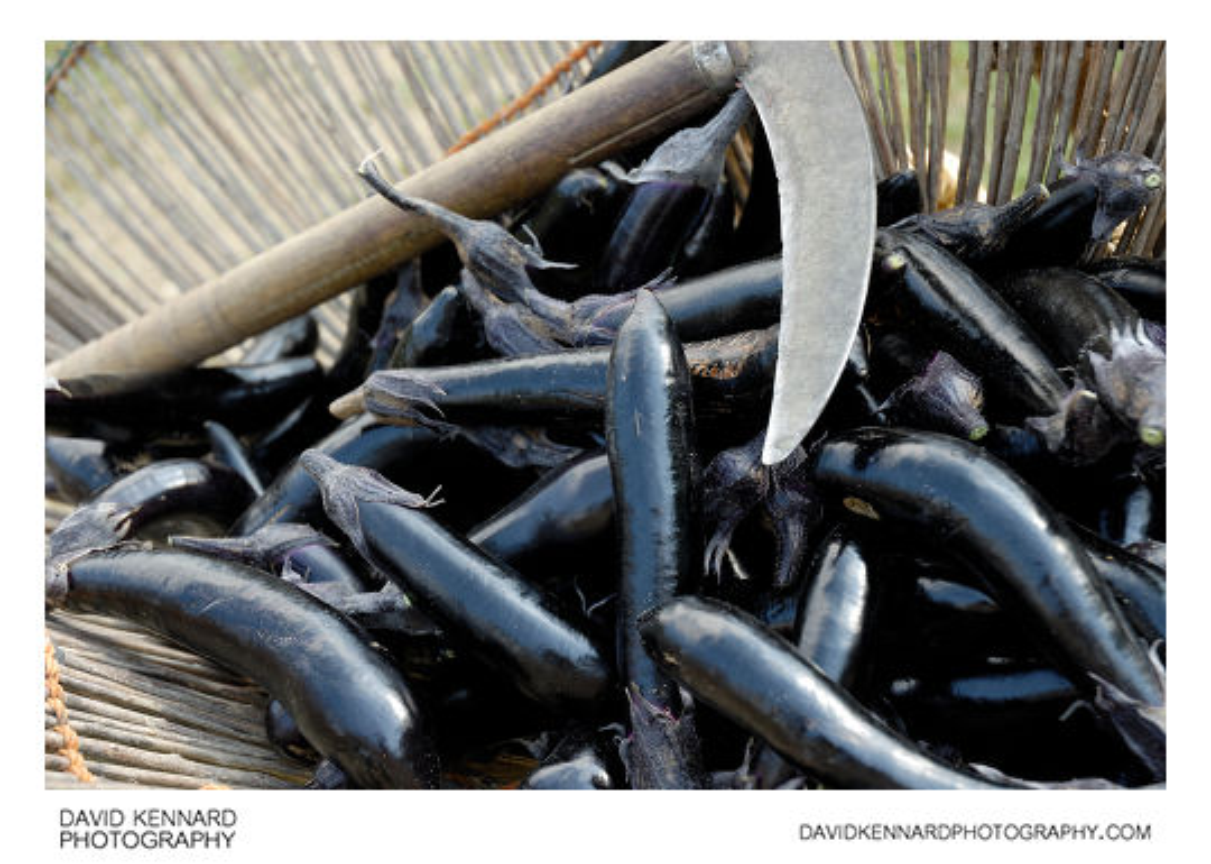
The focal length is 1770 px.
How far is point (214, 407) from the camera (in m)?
0.937
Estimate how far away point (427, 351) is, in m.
0.825
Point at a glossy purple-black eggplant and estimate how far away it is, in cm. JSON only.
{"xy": [651, 530], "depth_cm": 67.3}
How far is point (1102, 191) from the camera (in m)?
0.781
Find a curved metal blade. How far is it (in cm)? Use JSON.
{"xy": [815, 223], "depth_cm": 73.1}
